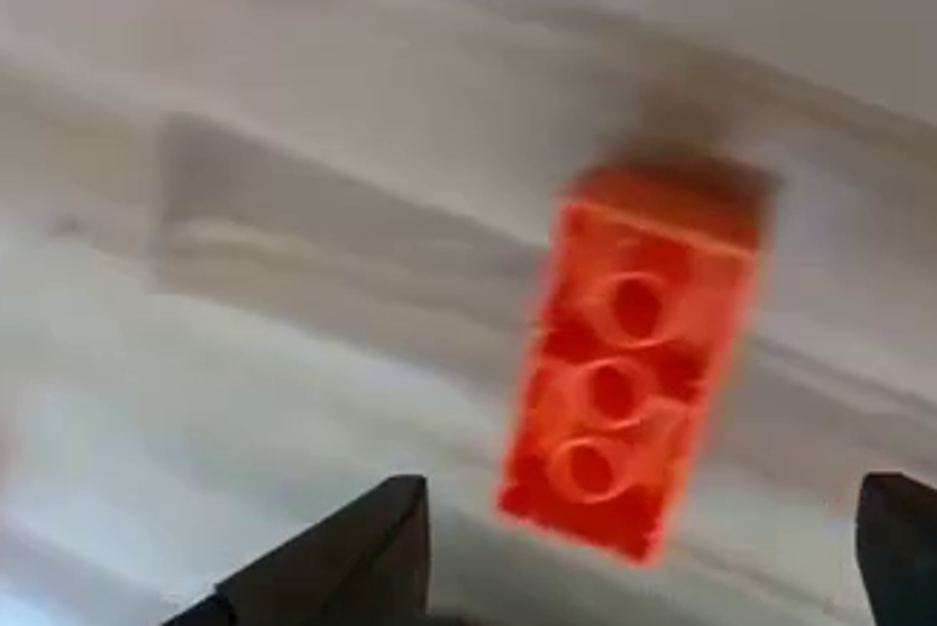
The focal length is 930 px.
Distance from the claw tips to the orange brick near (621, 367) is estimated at 1.7 in.
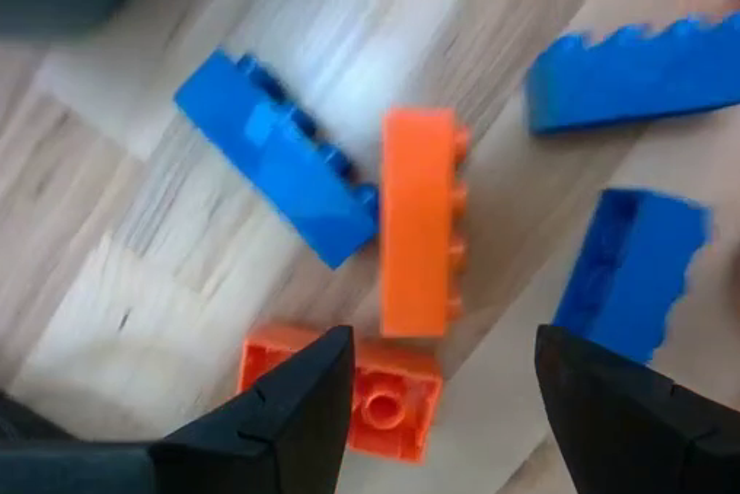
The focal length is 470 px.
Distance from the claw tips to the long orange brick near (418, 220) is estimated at 1.6 in.
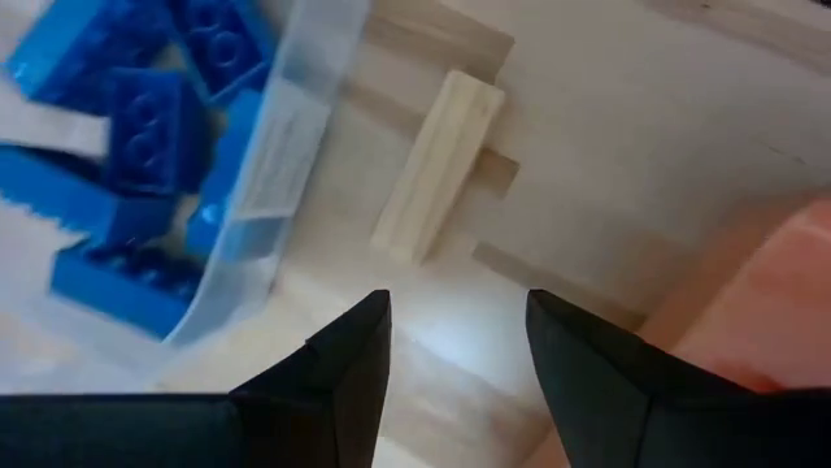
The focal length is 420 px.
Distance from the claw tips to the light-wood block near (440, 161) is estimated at 2.8 in.
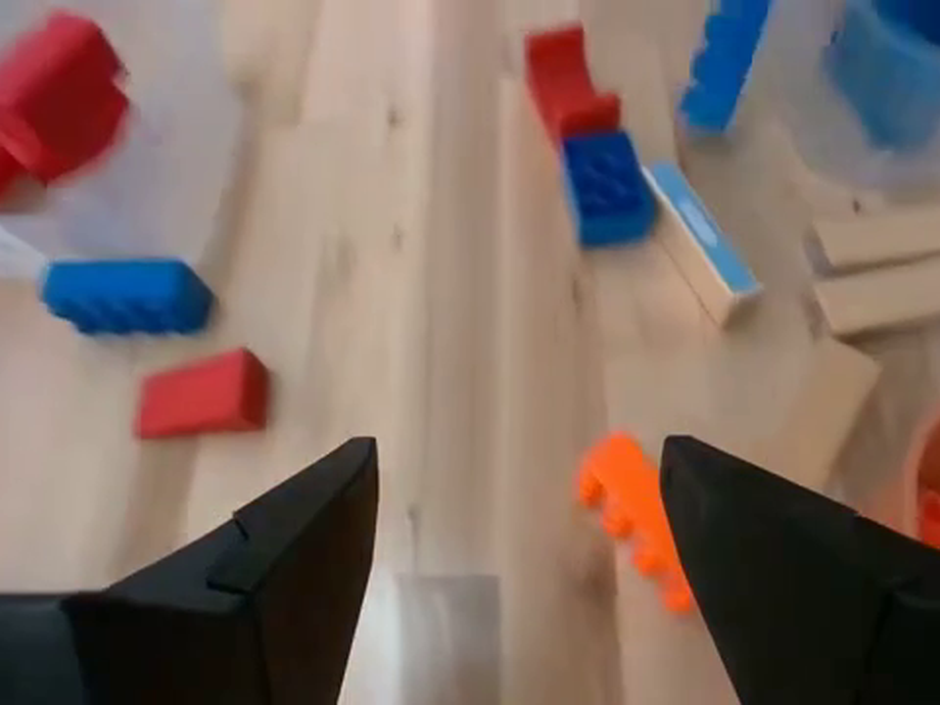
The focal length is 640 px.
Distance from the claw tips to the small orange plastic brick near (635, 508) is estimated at 4.8 in.
